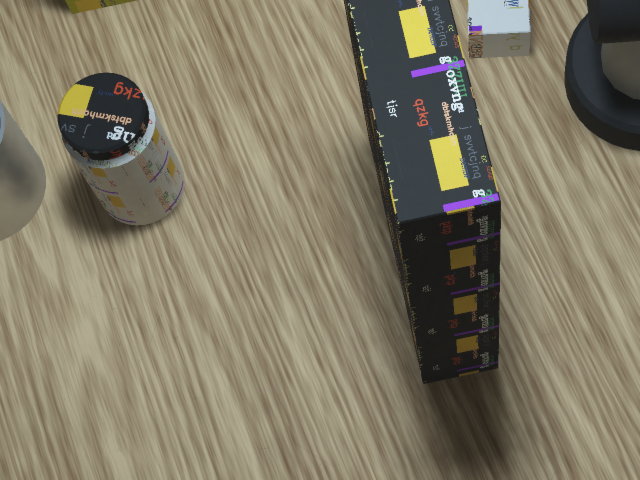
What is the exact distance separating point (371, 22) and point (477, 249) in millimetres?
134

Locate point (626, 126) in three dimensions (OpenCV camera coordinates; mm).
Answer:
(214, -79, 1002)

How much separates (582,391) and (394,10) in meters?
0.336

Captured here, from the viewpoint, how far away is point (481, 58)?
3.516 ft

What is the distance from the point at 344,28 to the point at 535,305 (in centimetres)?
26.4

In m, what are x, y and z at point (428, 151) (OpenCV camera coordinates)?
(0.055, -0.045, 0.728)

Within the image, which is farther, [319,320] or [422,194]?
[319,320]

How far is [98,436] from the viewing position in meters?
0.996

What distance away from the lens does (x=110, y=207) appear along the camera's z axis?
1.025 m

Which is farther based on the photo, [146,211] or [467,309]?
[146,211]

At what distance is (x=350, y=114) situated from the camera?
1.066m

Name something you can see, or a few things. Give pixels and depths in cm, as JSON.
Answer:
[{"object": "box", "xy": [432, 180], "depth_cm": 72.2}]

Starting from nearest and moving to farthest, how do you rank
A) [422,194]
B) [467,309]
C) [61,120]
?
[422,194] < [467,309] < [61,120]

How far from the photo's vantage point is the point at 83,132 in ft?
3.091

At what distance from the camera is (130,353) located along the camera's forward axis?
1016mm

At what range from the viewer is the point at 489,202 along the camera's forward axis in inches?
28.11

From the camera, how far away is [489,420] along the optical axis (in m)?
0.969

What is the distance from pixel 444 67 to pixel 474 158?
5.4 centimetres
